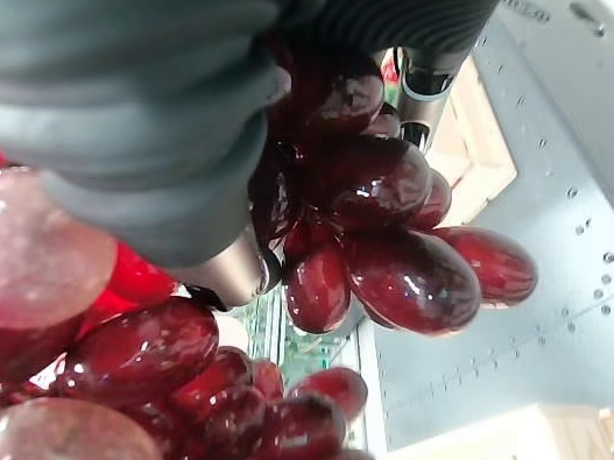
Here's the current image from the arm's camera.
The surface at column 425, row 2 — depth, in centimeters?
7.2
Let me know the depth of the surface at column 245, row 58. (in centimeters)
5.3
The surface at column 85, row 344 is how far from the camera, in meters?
0.076
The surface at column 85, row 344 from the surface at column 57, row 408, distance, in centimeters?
1.3
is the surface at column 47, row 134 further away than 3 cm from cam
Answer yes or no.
Yes.
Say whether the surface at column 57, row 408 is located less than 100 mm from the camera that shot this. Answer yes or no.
Yes.
